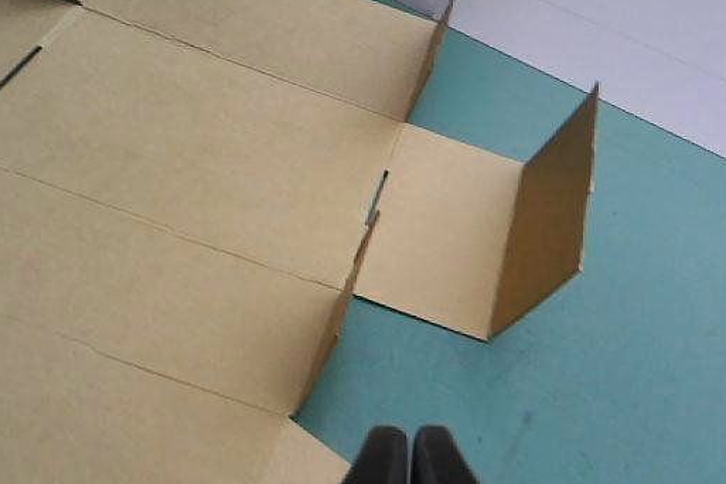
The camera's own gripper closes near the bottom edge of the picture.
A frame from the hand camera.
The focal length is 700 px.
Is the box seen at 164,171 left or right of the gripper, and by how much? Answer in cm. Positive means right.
-16.9

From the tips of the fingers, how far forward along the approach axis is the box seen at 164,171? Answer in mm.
390

